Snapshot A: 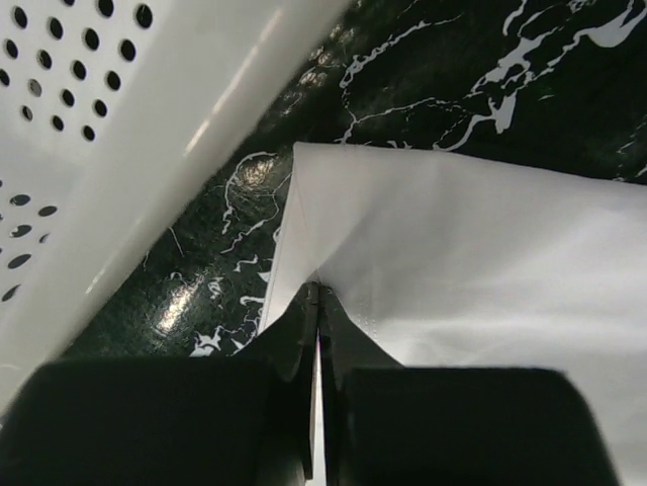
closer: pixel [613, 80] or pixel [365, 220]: Pixel [613, 80]
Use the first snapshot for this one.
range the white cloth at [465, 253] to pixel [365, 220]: 3.4 cm
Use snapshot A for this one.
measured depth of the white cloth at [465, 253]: 12.6 cm
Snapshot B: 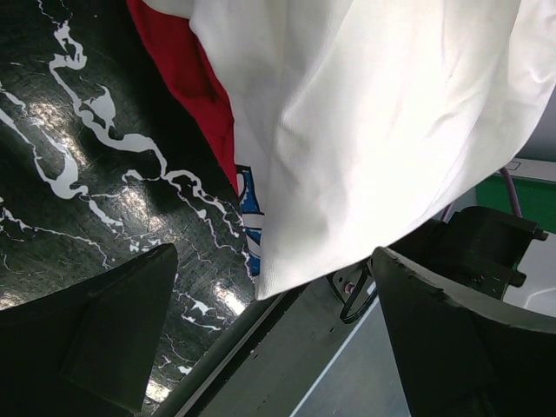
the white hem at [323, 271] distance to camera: 17.8 cm
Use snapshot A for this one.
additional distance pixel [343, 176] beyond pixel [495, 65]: 2.5 cm
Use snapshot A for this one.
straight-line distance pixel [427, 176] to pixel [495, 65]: 3.4 cm
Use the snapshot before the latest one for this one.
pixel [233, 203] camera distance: 14.2 cm
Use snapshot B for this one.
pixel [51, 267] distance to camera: 20.3 cm
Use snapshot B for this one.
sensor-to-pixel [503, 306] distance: 8.5 cm
